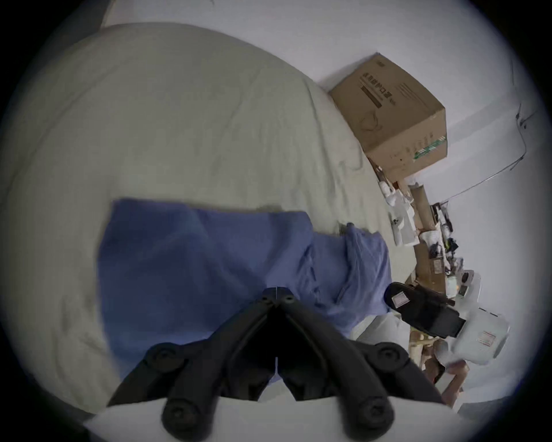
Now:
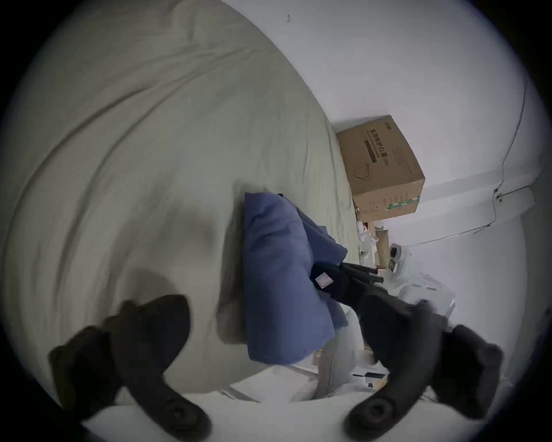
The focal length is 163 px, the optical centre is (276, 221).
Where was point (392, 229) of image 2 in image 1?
[427, 183]
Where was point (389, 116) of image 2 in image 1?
[377, 53]
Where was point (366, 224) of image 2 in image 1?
[395, 184]
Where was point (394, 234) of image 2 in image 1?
[431, 189]
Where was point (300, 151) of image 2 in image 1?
[215, 106]
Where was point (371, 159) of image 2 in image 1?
[374, 105]
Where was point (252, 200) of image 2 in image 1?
moved
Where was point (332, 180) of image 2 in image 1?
[313, 134]
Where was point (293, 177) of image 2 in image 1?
[177, 143]
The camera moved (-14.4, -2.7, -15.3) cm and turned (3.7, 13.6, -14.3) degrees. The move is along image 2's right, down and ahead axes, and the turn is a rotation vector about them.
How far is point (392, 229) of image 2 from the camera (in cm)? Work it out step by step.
Match in image 1: (427, 183)
Lens distortion: too large to triangulate
Depth: about 212.2 cm
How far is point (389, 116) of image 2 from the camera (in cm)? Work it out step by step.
Match in image 1: (377, 53)
Lens distortion: too large to triangulate
Depth: about 89.0 cm
